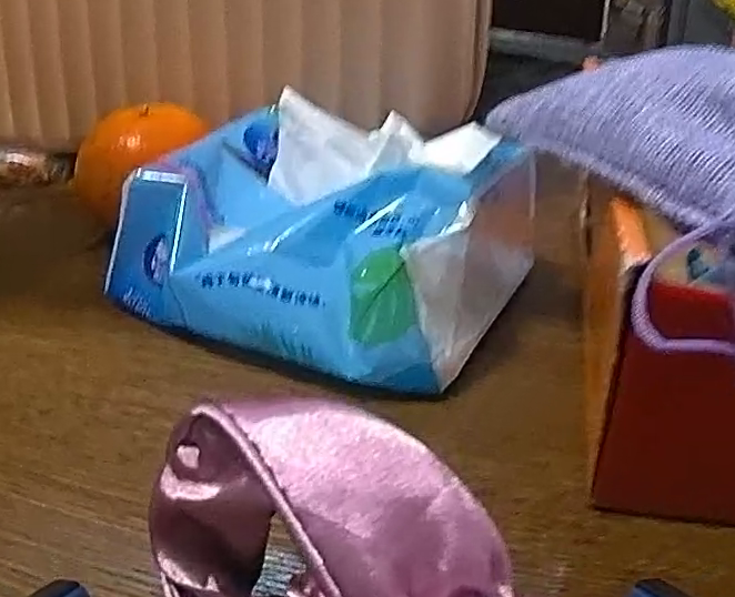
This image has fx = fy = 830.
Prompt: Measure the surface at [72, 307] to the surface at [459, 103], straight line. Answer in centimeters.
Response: 19.9 centimeters

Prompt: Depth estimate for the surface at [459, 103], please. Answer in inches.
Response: 15.1 inches

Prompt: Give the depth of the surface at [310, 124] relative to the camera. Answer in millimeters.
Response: 272 millimeters

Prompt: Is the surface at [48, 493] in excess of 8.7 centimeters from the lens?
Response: yes

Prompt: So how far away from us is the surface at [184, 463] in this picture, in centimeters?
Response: 15.8 centimeters

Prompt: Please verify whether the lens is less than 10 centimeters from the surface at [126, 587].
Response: no

